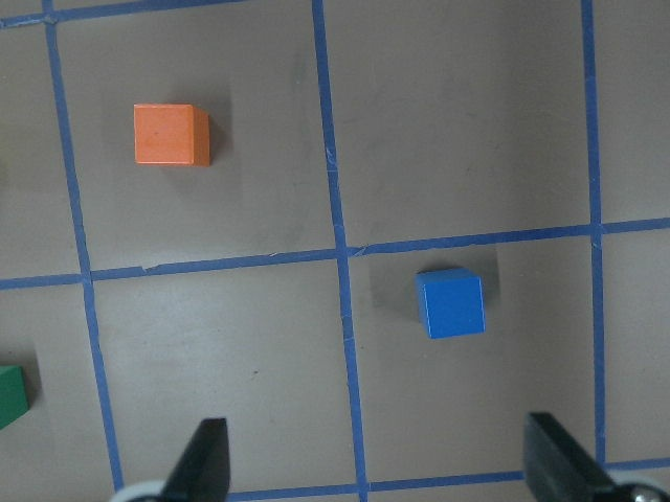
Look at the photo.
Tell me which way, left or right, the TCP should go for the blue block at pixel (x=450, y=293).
right

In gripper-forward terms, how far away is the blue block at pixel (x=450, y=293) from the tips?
25.2 cm

